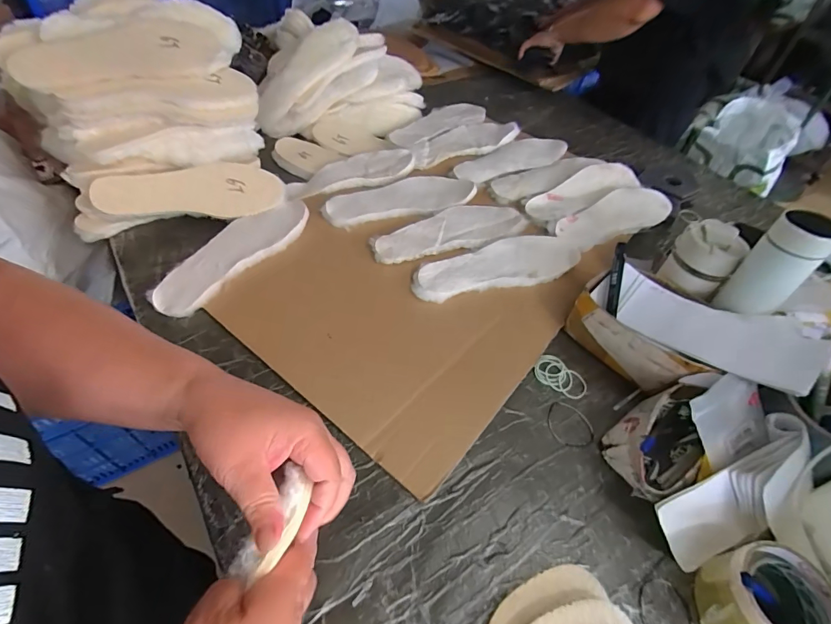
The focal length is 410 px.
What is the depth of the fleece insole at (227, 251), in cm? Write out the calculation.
Endpoints: (155, 308), (304, 202)
True size ≈ 29.1 cm
Size in pixels = √((304 − 155)² + (308 − 202)²) = 183 px
Depth = focal length × true size / size in pixels = 410 × 29.1 / 183 = 65.2 cm
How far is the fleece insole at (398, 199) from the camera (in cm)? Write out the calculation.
Endpoints: (321, 213), (475, 185)
True size ≈ 29.2 cm
Size in pixels = √((475 − 321)² + (213 − 185)²) = 157 px
Depth = focal length × true size / size in pixels = 410 × 29.2 / 157 = 76.3 cm
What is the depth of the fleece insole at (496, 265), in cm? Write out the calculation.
Endpoints: (410, 283), (580, 251)
True size ≈ 28.3 cm
Size in pixels = √((580 − 410)² + (283 − 251)²) = 173 px
Depth = focal length × true size / size in pixels = 410 × 28.3 / 173 = 67.1 cm
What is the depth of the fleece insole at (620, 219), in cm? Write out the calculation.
Endpoints: (557, 236), (666, 196)
True size ≈ 22.1 cm
Size in pixels = √((666 − 557)² + (236 − 196)²) = 116 px
Depth = focal length × true size / size in pixels = 410 × 22.1 / 116 = 78.1 cm
